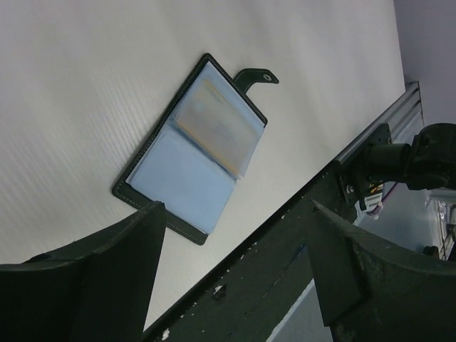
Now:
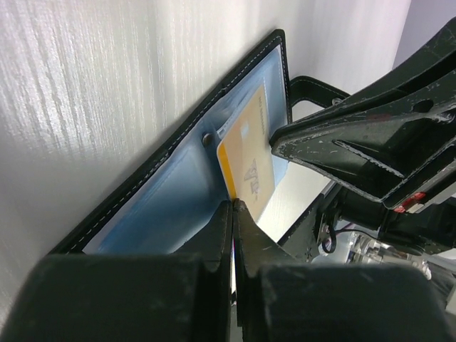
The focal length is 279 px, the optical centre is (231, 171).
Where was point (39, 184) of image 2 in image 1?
[102, 159]
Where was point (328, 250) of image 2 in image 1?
[370, 213]
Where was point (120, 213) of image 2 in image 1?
[137, 169]
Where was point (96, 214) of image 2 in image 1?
[127, 171]
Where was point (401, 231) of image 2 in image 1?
[420, 172]
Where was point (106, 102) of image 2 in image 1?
[120, 124]
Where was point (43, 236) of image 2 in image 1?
[108, 181]
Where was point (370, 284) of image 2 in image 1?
on the gripper
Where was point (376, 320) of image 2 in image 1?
on the gripper
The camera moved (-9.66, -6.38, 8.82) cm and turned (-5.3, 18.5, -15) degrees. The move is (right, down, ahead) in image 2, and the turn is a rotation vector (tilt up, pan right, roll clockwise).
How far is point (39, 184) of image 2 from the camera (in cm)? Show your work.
Match in image 1: (102, 159)
Lens distortion: small
Corrected for the turn = (102, 159) rotated by (5.3, -18.5, 15) degrees = (-20, 71)
Shift in y = 71 − 184 = -113 px
Pixels from centre = 71 − 171 = -100 px
Depth = (focal length × move down − pixels from centre × move ahead) ÷ shift = (279 × (-6.38) − (-100) × 8.82) ÷ (-113) = (-1780.02 − (-882)) ÷ (-113) = -898.02 ÷ (-113) = 7.9 cm
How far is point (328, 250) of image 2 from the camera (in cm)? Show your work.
Match in image 1: (370, 213)
Lens distortion: small
Corrected for the turn = (370, 213) rotated by (5.3, -18.5, 15) degrees = (260, 204)
Shift in x = 260 − 328 = -68 px
Pixels from centre = 260 − 231 = 29 px
Depth = (focal length × move right − pixels from centre × move ahead) ÷ shift = (279 × (-9.66) − 29 × 8.82) ÷ (-68) = (-2695.14 − 255.78) ÷ (-68) = -2950.92 ÷ (-68) = 43.4 cm
